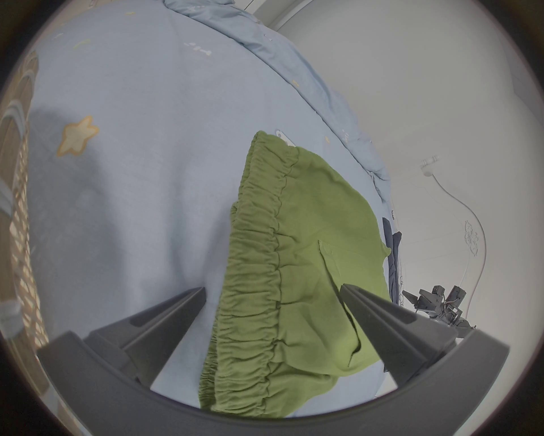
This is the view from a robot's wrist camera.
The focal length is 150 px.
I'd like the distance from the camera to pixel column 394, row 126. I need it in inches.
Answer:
41.2 inches
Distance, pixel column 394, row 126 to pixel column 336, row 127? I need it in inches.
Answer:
52.9 inches
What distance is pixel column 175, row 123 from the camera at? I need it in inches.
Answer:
3.7 inches
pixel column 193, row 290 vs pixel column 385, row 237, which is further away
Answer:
Pixel column 385, row 237
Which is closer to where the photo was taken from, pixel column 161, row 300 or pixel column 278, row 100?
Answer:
Pixel column 161, row 300
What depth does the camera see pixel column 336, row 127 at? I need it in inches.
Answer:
16.3 inches
